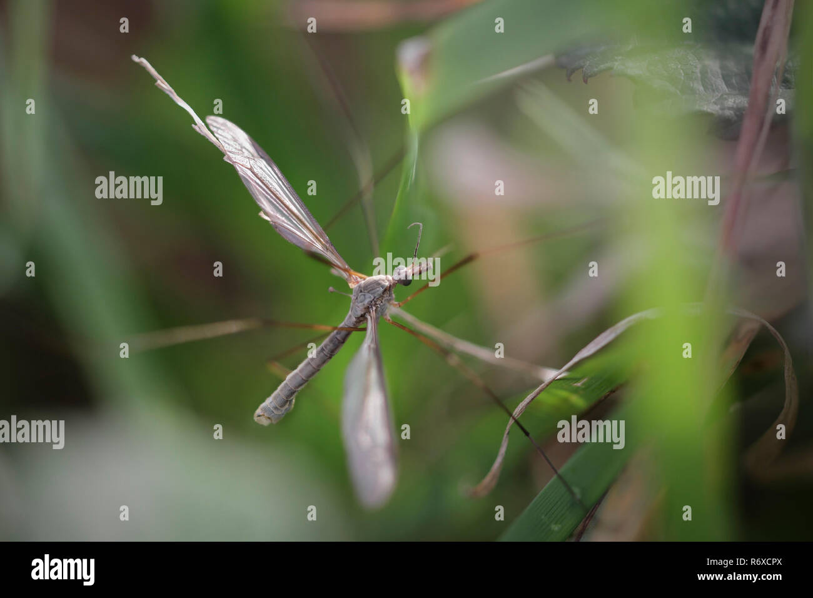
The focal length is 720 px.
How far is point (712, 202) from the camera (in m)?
0.067
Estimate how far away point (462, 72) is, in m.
0.063
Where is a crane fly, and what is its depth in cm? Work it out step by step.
Location: (363, 309)
Edge pixels: (141, 59), (574, 495)
Size in the image = sqrt((574 - 141)^2 + (495 - 59)^2) = 614 px
Real size ≈ 5.2 cm
Distance = focal length * real size / size in the image = 720 * 5.2 / 614 = 6.1 cm
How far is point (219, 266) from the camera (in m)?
0.085
